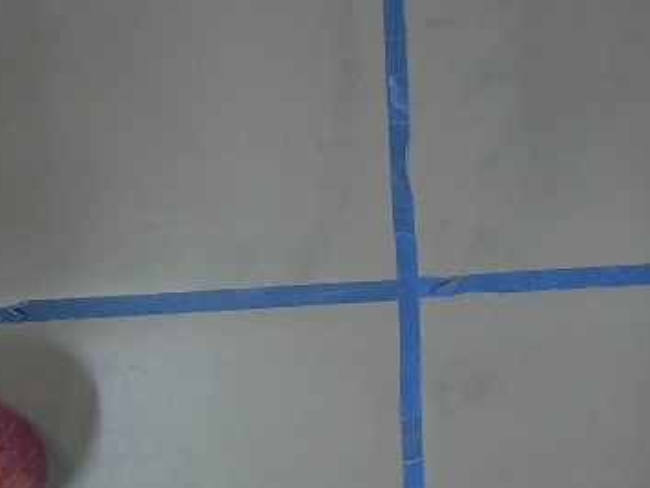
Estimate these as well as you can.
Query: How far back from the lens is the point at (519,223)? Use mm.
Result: Looks like 392 millimeters.
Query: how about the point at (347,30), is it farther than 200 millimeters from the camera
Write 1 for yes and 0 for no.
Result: 1
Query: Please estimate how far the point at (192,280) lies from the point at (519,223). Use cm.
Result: It comes to 15.2 centimeters.
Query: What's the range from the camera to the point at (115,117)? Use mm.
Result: Estimated at 375 millimeters.
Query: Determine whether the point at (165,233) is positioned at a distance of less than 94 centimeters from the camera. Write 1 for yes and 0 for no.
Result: 1
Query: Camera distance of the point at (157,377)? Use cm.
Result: 39.5 centimeters, roughly.
